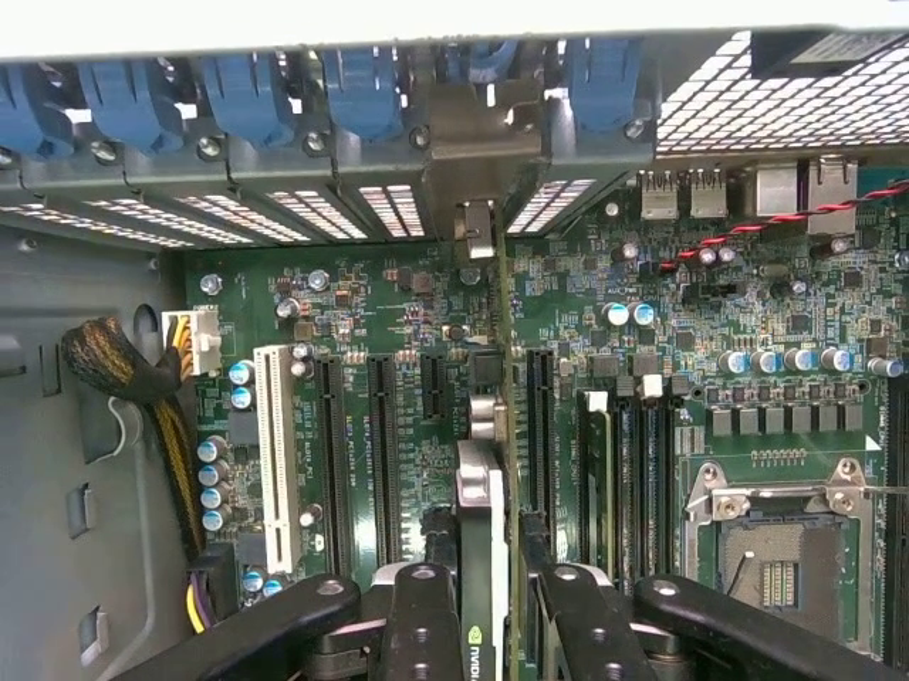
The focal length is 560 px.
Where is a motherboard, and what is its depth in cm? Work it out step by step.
Location: (699, 410)
Endpoints: (198, 395), (889, 427)
Size in pixels = sqrt((889 - 198)^2 + (427 - 395)^2) = 692 px
Real size: about 27.4 cm
Distance from the camera = focal length * real size / size in pixels = 560 * 27.4 / 692 = 22.2 cm
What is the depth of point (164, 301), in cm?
21.1
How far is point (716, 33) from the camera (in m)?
0.067
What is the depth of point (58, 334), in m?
0.155
